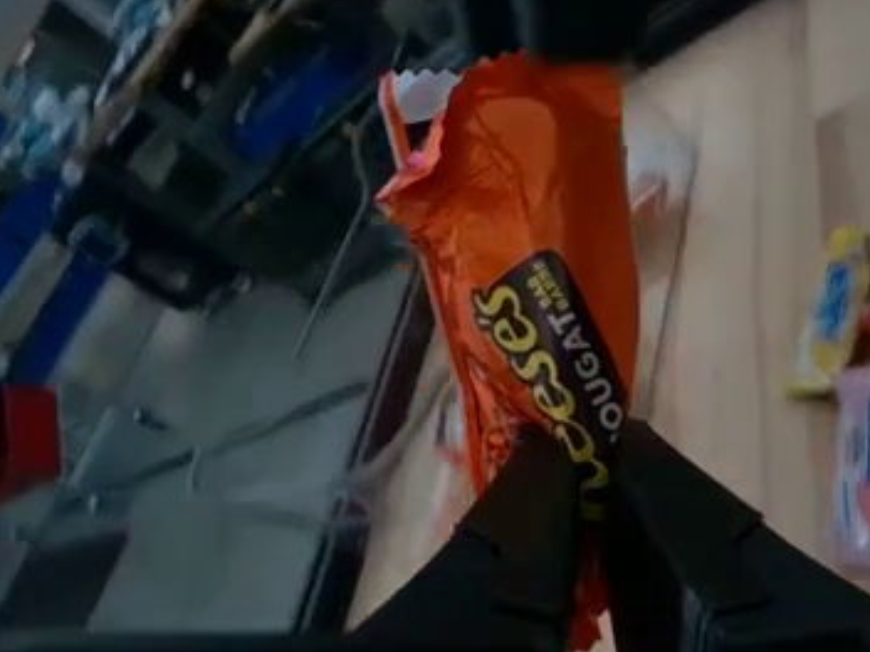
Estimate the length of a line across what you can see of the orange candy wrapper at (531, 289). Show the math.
True span ≈ 2.7 cm
Endpoints: (434, 298), (636, 281)
Span in pixels = sqrt((636 - 434)^2 + (298 - 281)^2) = 203 px
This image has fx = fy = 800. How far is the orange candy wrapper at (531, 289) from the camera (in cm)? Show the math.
Depth = focal length * true span / span in pixels = 800 * 2.7 / 203 = 10.6 cm
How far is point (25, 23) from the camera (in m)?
4.224
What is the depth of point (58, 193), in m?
3.464
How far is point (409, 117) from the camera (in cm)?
10.8
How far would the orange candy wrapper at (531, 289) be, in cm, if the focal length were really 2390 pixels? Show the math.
Depth = focal length * true span / span in pixels = 2390 * 2.7 / 203 = 31.8 cm
